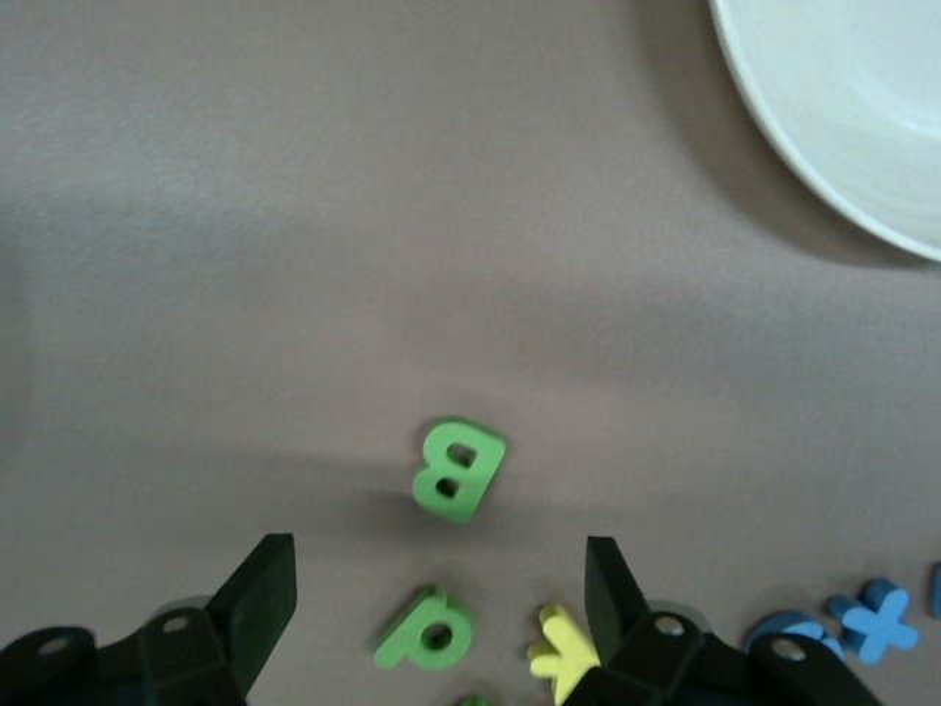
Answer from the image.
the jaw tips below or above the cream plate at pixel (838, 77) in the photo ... below
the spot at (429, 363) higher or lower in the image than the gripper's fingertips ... higher
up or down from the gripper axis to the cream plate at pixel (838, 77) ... up
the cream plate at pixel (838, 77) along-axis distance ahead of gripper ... 18 mm
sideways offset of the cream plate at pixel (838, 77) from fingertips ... 119 mm to the right
